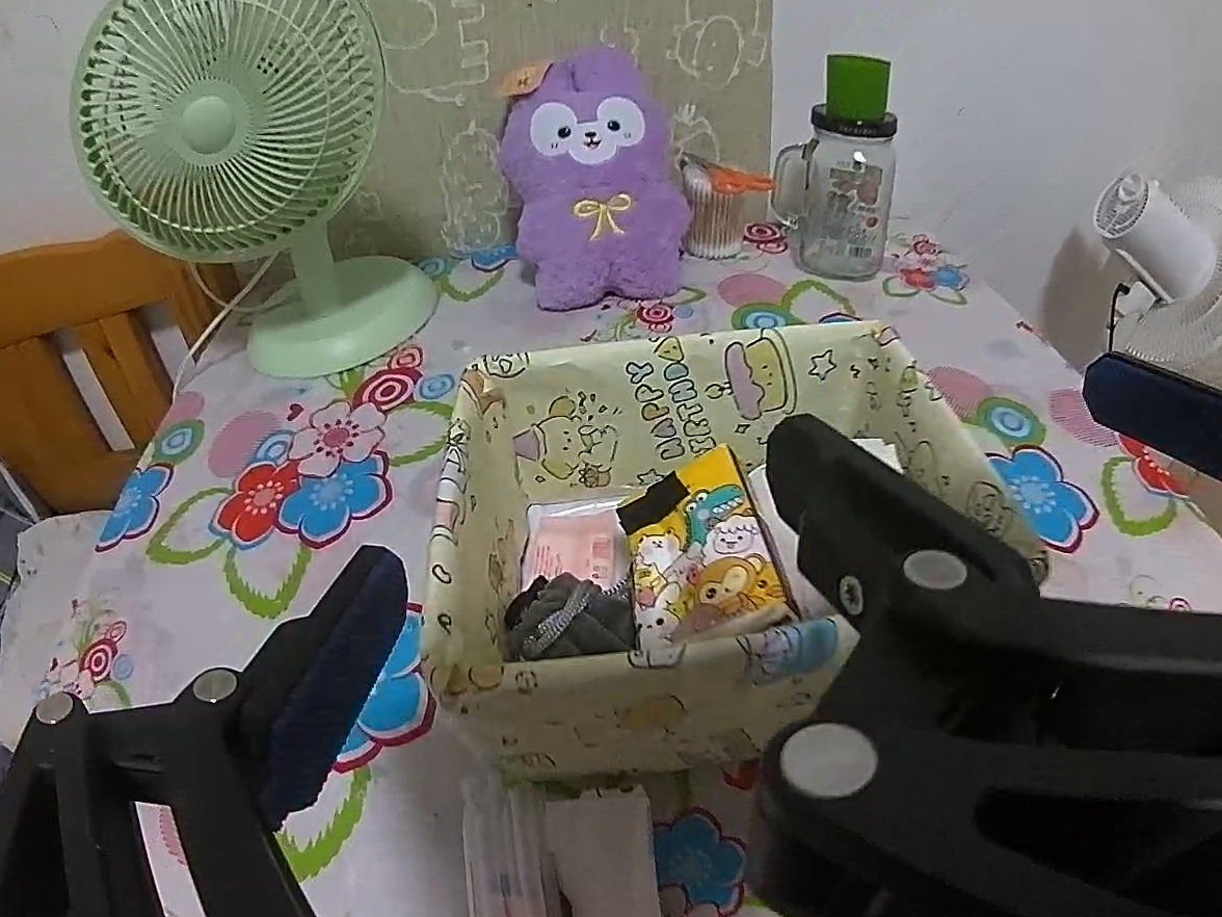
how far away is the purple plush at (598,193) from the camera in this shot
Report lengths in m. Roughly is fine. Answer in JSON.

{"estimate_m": 0.47}

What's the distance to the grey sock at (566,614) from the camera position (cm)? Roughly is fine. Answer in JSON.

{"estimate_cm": 22}

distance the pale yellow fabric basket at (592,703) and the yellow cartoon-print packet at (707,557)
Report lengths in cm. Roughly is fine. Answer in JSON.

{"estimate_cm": 7}

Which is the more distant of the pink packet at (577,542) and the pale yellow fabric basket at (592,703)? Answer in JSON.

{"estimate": "pink packet"}

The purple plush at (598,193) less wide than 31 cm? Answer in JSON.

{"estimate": true}

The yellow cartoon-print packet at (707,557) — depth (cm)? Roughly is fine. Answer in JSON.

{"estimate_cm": 21}

